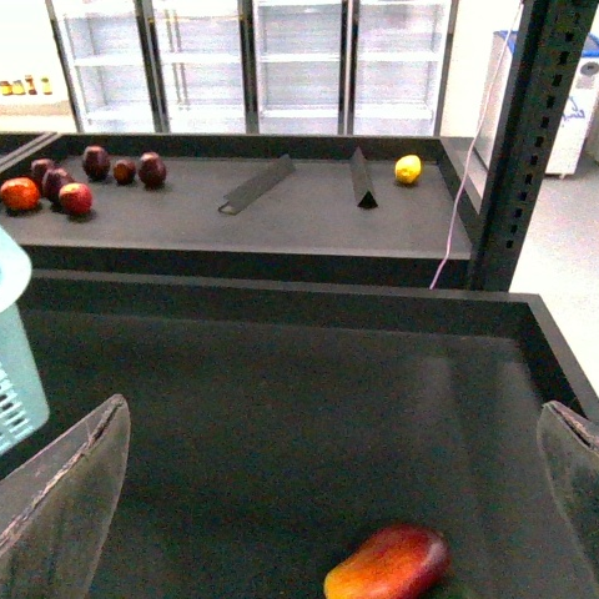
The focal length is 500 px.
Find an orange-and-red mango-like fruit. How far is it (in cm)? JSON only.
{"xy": [388, 565], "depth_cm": 43.7}
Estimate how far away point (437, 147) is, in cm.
148.3
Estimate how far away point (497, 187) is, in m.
0.73
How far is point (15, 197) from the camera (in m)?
1.17
